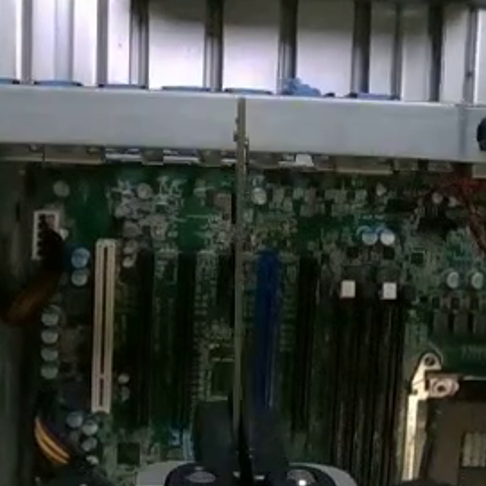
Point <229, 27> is 0cm above the tabletop.
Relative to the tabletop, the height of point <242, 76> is 0cm.
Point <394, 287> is 4cm above the tabletop.
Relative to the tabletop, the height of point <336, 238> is 2cm.
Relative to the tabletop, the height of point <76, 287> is 2cm.
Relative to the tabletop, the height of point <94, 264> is 2cm.
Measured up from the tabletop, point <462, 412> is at 2cm.
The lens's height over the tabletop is 38cm.
